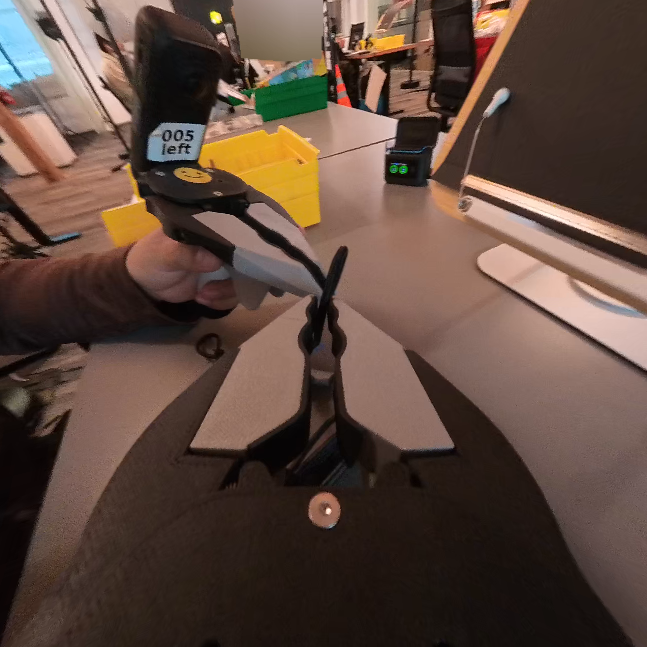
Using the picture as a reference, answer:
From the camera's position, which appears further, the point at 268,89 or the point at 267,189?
the point at 268,89

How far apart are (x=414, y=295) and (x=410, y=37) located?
679.4 centimetres

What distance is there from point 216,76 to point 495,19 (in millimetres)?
3128

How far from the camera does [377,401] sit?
7.6 centimetres

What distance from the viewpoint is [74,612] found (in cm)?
4.1

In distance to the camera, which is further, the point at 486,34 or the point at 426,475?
the point at 486,34

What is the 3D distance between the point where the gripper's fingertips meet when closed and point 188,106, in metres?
0.159

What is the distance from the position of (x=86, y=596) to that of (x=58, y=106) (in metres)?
7.658

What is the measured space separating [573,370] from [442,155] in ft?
0.755

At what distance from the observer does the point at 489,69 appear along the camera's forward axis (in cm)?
23.7

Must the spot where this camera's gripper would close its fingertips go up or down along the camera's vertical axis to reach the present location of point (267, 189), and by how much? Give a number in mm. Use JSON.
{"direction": "up", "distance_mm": 167}

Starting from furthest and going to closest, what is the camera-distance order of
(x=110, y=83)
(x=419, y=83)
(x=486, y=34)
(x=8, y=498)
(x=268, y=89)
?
(x=419, y=83), (x=486, y=34), (x=110, y=83), (x=268, y=89), (x=8, y=498)

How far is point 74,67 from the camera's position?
4.563m

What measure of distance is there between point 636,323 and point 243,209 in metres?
0.347

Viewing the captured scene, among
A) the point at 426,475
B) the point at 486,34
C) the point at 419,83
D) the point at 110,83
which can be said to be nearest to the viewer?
the point at 426,475

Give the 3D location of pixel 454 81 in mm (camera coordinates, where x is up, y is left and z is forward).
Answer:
(1831, -987, 2053)

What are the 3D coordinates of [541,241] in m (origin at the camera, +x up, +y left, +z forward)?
(0.057, -0.152, 0.189)

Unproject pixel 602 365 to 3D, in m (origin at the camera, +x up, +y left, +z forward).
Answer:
(-0.034, -0.224, 0.218)

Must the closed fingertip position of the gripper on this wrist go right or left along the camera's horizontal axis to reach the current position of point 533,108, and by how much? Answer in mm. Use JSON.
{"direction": "right", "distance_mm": 162}

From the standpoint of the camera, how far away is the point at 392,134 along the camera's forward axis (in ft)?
2.359

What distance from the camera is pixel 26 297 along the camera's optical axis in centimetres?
29.0

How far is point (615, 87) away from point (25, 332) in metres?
0.558

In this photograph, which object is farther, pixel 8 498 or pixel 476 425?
pixel 8 498

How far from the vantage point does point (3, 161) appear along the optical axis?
4.768 m

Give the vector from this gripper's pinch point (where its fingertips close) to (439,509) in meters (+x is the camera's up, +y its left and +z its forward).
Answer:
(-0.049, -0.022, -0.102)

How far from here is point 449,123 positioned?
3.060 metres

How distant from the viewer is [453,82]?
2066mm
